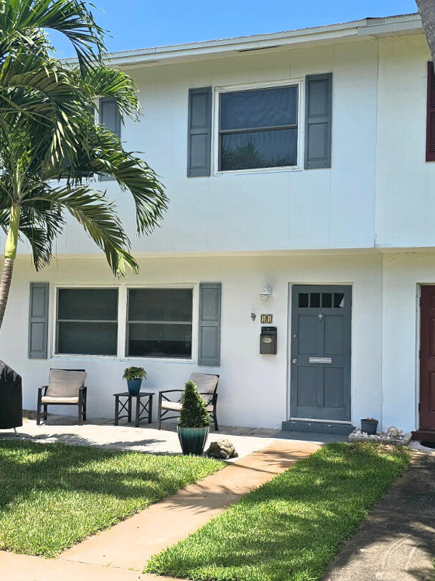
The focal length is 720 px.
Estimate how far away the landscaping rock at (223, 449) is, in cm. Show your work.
Endpoints: (205, 452), (237, 452)
Real size ≈ 38.1 cm
Size in the image = 237 - 205 = 32 px
Depth = focal length * real size / size in the image = 720 * 38.1 / 32 = 857.2 cm
